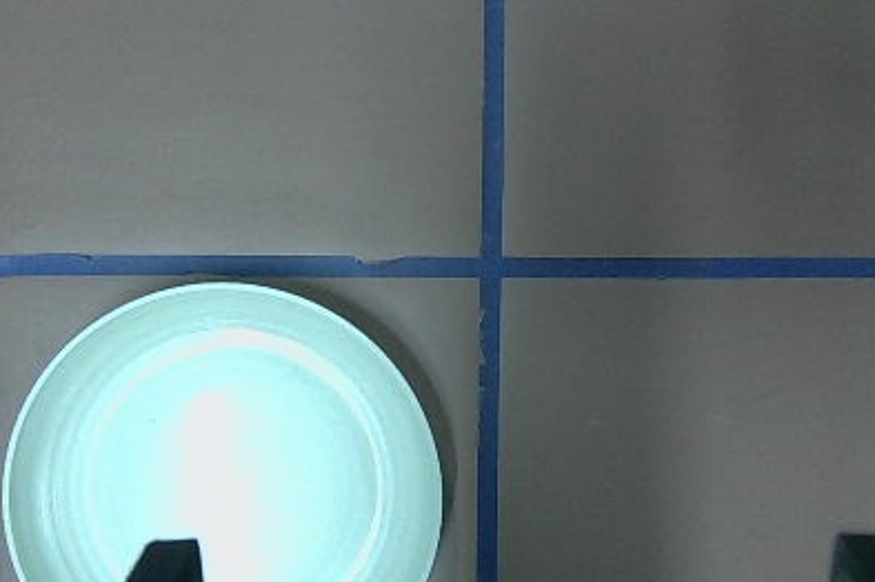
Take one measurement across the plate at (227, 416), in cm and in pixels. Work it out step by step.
Actual size: about 19.8 cm
Edge pixels: (26, 405), (425, 580)
Size in pixels = sqrt((425 - 26)^2 + (580 - 405)^2) = 436 px
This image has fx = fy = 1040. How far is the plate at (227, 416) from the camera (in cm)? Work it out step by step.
Depth = focal length * actual size / size in pixels = 1040 * 19.8 / 436 = 47.2 cm
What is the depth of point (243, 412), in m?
0.483
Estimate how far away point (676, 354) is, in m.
0.492
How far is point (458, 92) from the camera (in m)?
0.482
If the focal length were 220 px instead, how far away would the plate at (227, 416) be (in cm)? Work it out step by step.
Depth = focal length * actual size / size in pixels = 220 * 19.8 / 436 = 10.0 cm
